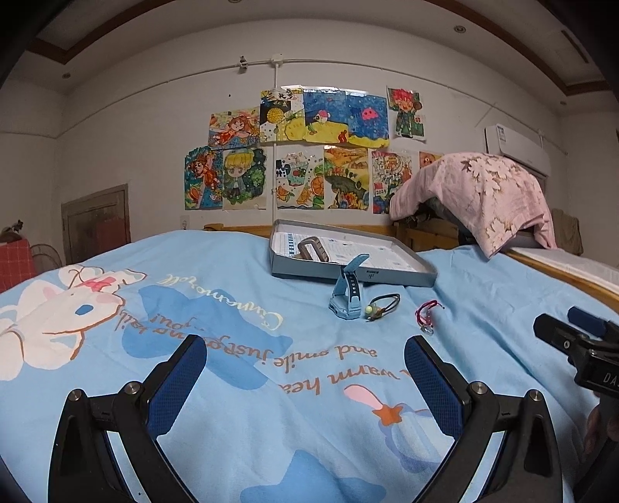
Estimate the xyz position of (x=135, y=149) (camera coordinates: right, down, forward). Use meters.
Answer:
(-1.121, -0.787, 1.116)

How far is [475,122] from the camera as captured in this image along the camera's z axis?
1122 millimetres

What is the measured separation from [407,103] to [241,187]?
1135 mm

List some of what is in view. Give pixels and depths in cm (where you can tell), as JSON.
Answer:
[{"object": "pink flowered cloth", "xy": [479, 193], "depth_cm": 55.3}, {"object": "blue watch", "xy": [346, 294]}, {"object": "ring", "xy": [427, 313]}, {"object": "grey tray", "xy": [393, 273], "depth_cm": 43.0}, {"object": "grey watch band", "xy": [313, 249]}]

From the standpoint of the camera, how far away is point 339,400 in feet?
0.585

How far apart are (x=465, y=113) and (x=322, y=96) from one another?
1.012 m

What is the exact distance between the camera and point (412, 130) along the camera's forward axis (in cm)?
115.7

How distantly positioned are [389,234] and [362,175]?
35.9cm

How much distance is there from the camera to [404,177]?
123.2 centimetres

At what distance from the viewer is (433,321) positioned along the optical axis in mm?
309

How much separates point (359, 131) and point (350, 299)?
3.876 ft

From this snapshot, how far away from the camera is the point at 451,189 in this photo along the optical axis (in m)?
0.664

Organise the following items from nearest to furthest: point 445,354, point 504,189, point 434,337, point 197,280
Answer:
point 445,354, point 434,337, point 197,280, point 504,189

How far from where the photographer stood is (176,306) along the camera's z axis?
0.259m

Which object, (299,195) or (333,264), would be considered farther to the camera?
(299,195)

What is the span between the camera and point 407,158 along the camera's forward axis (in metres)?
1.203

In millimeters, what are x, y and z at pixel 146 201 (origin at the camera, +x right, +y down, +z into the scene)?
(-1006, -432, 1213)

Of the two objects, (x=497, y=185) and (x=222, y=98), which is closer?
(x=497, y=185)
